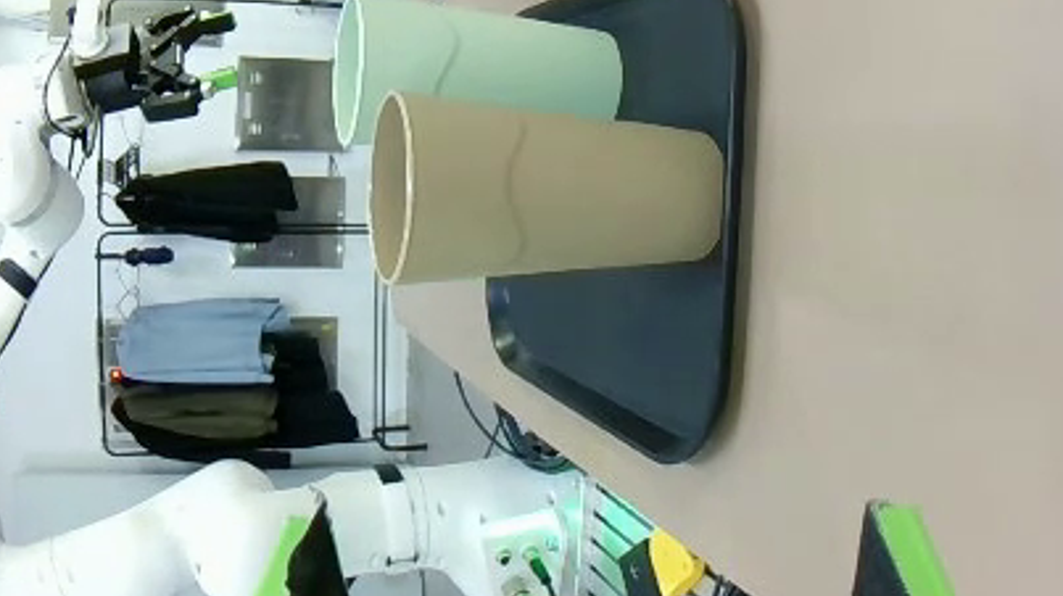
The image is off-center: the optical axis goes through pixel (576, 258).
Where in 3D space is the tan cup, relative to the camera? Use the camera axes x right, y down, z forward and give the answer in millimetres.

[-13, -34, 408]

